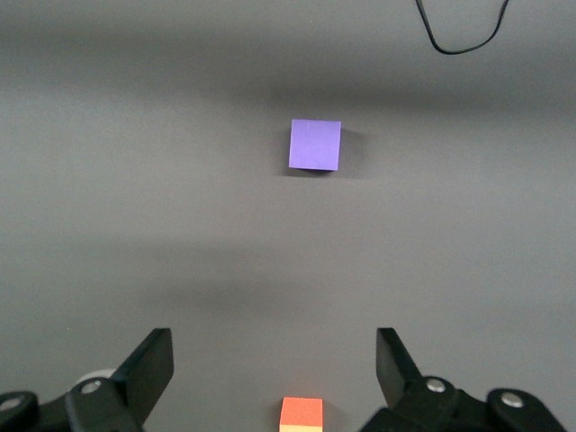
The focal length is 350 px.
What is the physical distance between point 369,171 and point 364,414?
14.73 inches

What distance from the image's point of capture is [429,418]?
0.091 meters

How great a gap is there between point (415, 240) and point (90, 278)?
498 mm

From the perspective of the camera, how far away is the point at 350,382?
20.95 inches

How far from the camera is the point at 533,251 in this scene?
0.489 metres

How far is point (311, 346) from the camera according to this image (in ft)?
1.737

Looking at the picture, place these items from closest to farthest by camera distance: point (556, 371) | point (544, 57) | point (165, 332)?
point (165, 332)
point (544, 57)
point (556, 371)

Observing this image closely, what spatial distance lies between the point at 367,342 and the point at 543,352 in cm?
25.5

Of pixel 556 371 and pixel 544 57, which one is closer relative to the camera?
pixel 544 57

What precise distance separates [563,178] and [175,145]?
0.547 meters

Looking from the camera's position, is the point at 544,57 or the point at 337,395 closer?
the point at 544,57

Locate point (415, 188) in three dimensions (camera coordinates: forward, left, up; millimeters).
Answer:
(490, -176, 41)

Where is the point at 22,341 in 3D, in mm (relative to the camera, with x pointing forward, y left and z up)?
(564, 437, -203)

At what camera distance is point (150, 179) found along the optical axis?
51.5 cm

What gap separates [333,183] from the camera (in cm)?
49.7

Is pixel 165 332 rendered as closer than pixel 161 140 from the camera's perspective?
Yes

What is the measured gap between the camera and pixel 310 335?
1.730ft

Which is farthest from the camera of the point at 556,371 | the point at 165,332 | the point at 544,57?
the point at 556,371

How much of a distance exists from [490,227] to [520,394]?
0.449 meters

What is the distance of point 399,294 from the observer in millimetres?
510

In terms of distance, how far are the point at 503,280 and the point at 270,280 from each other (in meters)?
0.337

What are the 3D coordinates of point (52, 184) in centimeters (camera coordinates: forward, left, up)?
(52.7, 36.3, 5.1)

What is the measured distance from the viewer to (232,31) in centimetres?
48.1
